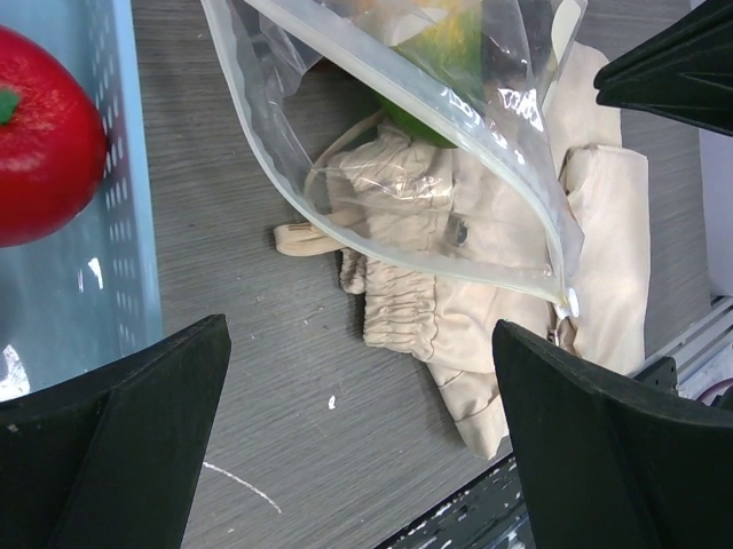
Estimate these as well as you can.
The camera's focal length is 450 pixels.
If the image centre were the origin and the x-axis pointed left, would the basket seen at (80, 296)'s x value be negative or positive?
positive
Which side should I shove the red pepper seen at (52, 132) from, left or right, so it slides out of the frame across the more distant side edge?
left
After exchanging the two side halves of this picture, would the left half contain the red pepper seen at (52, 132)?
no
